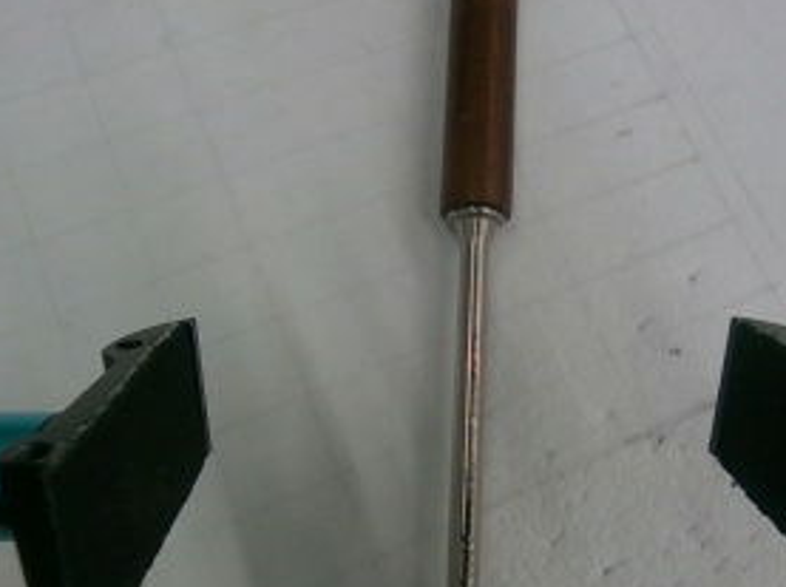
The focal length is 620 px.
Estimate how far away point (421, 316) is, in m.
0.149
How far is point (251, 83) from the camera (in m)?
0.159
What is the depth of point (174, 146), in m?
0.154
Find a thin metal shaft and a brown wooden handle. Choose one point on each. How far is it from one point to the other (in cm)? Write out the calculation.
Thin metal shaft: at (472, 219), depth ≈ 14.2 cm
Brown wooden handle: at (480, 106), depth ≈ 14.3 cm
Offset across the image ≈ 2.7 cm
Depth offset = 14.3 − 14.2 = 0.1 cm
Straight-line distance = √(offset across the image² + depth offset²) = √(2.7² + 0.1²) = 2.7 cm
